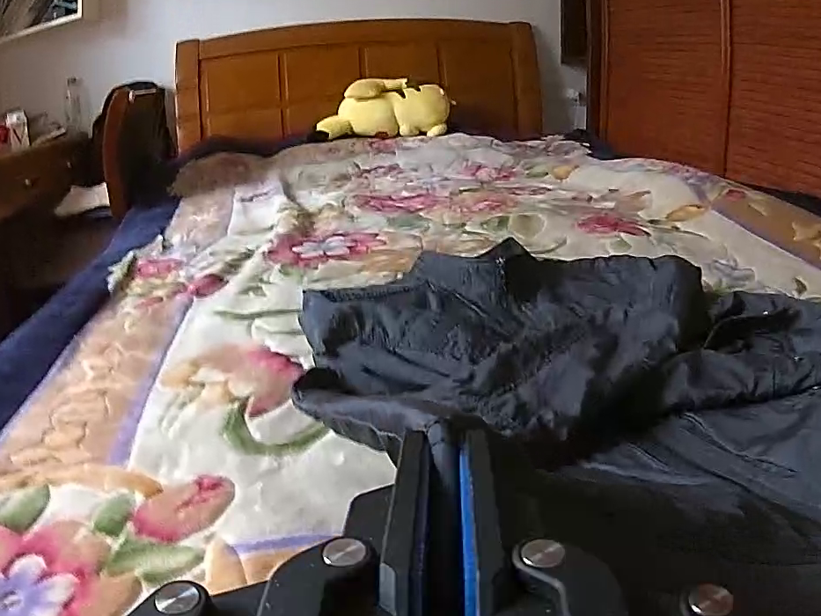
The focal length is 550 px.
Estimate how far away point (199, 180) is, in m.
1.457
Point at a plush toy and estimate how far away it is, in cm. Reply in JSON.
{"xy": [373, 106], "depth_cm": 172.2}
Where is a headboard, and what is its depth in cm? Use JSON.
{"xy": [271, 82], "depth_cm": 180.7}
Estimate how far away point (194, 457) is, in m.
0.402
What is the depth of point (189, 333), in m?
0.610
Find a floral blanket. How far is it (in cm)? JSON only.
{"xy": [163, 455], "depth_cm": 40.1}
